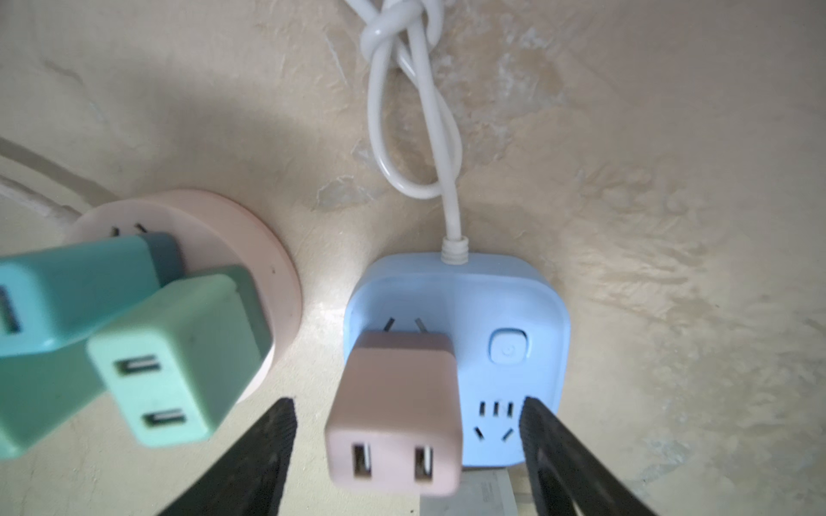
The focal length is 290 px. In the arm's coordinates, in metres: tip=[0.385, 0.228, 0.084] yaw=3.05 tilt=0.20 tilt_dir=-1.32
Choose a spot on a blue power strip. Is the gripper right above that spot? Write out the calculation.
Blue power strip: at (488, 302)
Going straight down, the gripper lands at: (405, 420)
Error right in the picture: about 0.032 m
Error up in the picture: about 0.024 m
Picture right, in the arm's axes = (cos(yaw), sin(yaw)) = (cos(3.05), sin(3.05)) = (-0.996, 0.091)
Picture up, in the arm's axes = (-sin(yaw), cos(yaw)) = (-0.091, -0.996)
Move = error right * picture right + error up * picture up = 0.032 * (-0.996, 0.091) + 0.024 * (-0.091, -0.996) = (-0.034, -0.021) m
Target = tip + move = (0.385, 0.228) + (-0.034, -0.021) = (0.351, 0.207) m
Length of the move = sqrt((-0.034)^2 + (-0.021)^2) = 0.040 m
Lined up (within 0.02 m)? 0.040 >= 0.02, so no
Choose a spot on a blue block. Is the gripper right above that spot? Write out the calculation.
Blue block: at (67, 289)
Going straight down, the gripper lands at: (405, 420)
Error right in the picture: about -0.092 m
Error up in the picture: about 0.044 m
Picture right, in the arm's axes = (cos(yaw), sin(yaw)) = (cos(3.05), sin(3.05)) = (-0.996, 0.091)
Picture up, in the arm's axes = (-sin(yaw), cos(yaw)) = (-0.091, -0.996)
Move = error right * picture right + error up * picture up = -0.092 * (-0.996, 0.091) + 0.044 * (-0.091, -0.996) = (0.088, -0.052) m
Target = tip + move = (0.385, 0.228) + (0.088, -0.052) = (0.473, 0.176) m
Length of the move = sqrt(0.088^2 + (-0.052)^2) = 0.102 m
Lined up (within 0.02 m)? 0.102 >= 0.02, so no
